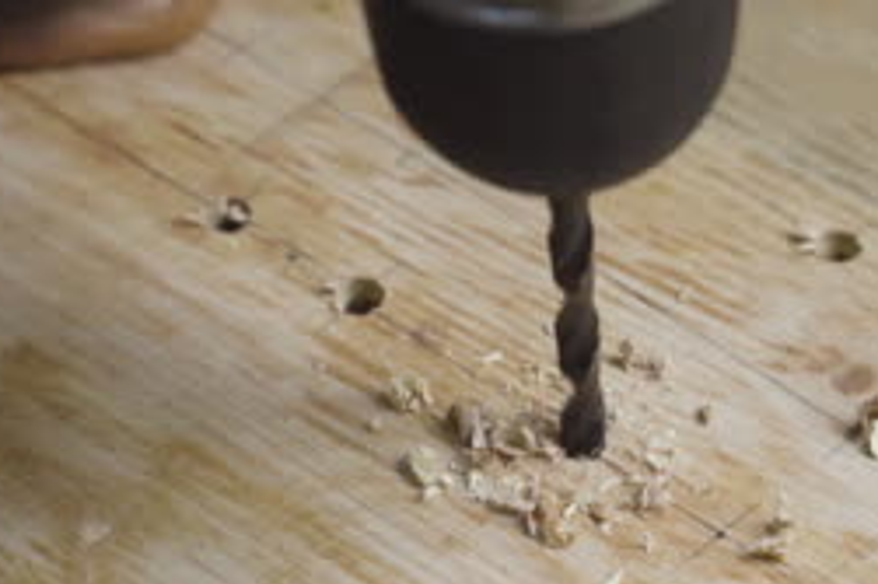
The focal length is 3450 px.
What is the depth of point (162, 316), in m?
0.480
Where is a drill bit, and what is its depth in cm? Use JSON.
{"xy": [578, 323], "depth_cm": 43.9}
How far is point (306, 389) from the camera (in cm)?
46.8
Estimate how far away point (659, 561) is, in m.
0.446
